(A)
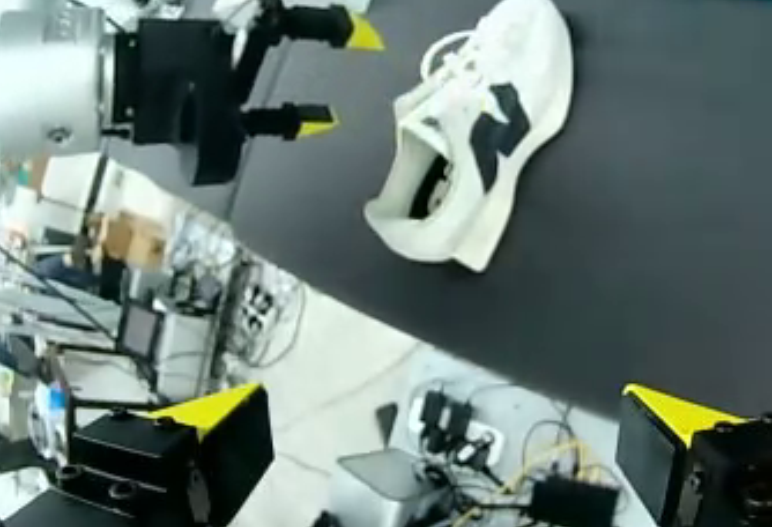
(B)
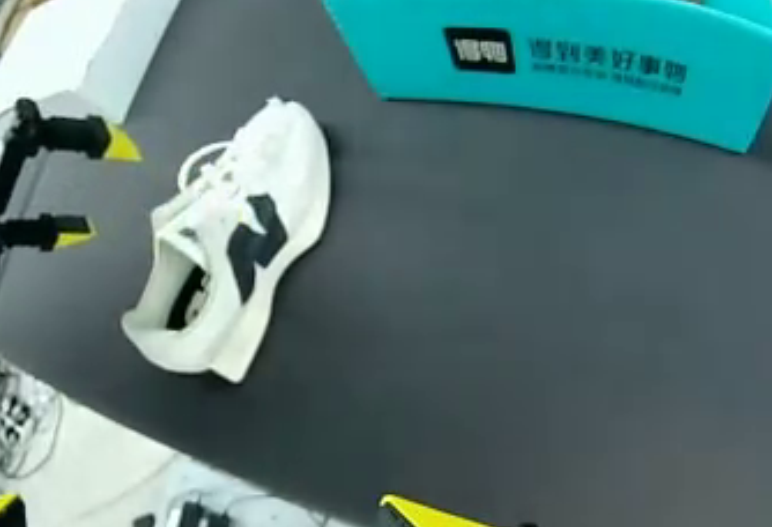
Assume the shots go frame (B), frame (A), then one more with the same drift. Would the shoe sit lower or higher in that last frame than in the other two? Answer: higher
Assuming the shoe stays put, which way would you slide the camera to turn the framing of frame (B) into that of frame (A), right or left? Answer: left
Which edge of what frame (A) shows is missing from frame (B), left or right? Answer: left
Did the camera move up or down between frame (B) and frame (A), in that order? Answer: down
